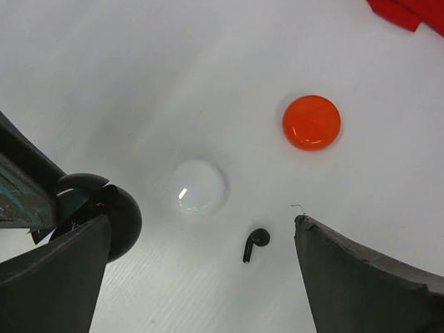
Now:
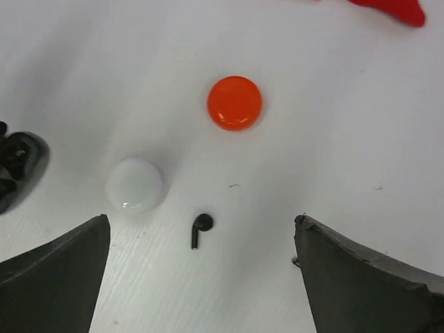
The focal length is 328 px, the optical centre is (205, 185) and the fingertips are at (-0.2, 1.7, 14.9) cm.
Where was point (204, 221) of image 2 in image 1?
[261, 236]
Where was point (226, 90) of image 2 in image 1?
[304, 108]
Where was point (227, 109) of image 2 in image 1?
[301, 127]
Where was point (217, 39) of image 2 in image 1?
[302, 55]
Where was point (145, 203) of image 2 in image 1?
[202, 208]
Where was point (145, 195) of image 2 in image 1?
[205, 199]
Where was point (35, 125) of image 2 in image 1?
[104, 112]
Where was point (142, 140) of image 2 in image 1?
[210, 144]
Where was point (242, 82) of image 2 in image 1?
[322, 103]
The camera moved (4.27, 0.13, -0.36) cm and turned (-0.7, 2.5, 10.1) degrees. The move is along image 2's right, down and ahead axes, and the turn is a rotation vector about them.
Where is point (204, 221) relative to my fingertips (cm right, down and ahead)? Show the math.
Match in image 1: (261, 236)
Lens distortion: small
Without the rotation = (261, 236) rotated by (0.7, -2.5, -10.1) degrees = (254, 222)
Parallax in x = 254 - 204 = 50 px
Pixels from centre = 254 - 205 = 49 px
Depth = (focal length * move right - pixels from centre * move ahead) / parallax = (328 * 4.27 - 49 * (-0.36)) / 50 = (1400.56 - (-17.64)) / 50 = 1418.2 / 50 = 28.4 cm
Right of the camera = (x - centre x) * depth / focal length = (204 - 205) * 28.4 / 328 = -0.1 cm
Down from the camera = (y - centre y) * depth / focal length = (221 - 185) * 28.4 / 328 = 3.1 cm
From the fingertips = (right, down, depth) - fingertips = (-0.1, 3.1, 28.4) - (-0.2, 1.7, 14.9) = (0.1, 1.4, 13.5) cm
Between the fingers? no
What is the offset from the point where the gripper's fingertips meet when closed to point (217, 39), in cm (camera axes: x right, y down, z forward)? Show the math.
Match in image 1: (302, 55)
Lens distortion: small
Without the rotation = (302, 55) rotated by (0.7, -2.5, -10.1) degrees = (263, 38)
Parallax in x = 263 - 217 = 46 px
Pixels from centre = 263 - 205 = 58 px
Depth = (focal length * move right - pixels from centre * move ahead) / parallax = (328 * 4.27 - 58 * (-0.36)) / 46 = (1400.56 - (-20.88)) / 46 = 1421.44 / 46 = 30.9 cm
Right of the camera = (x - centre x) * depth / focal length = (217 - 205) * 30.9 / 328 = 1.1 cm
Down from the camera = (y - centre y) * depth / focal length = (39 - 185) * 30.9 / 328 = -13.8 cm
From the fingertips = (right, down, depth) - fingertips = (1.1, -13.8, 30.9) - (-0.2, 1.7, 14.9) = (1.3, -15.5, 16.0) cm
Between the fingers? no
